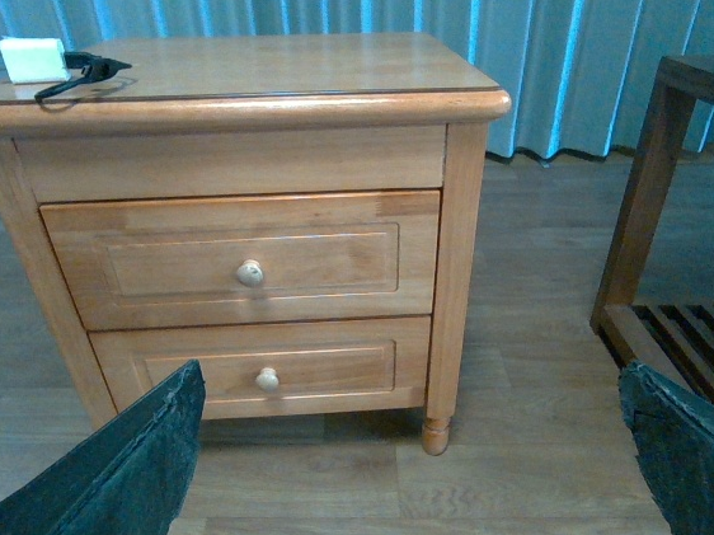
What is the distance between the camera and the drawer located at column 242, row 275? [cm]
Around 49.1 cm.

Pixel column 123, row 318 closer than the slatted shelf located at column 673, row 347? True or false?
true

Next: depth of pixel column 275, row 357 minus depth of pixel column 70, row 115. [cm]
About 17.6 cm further away.

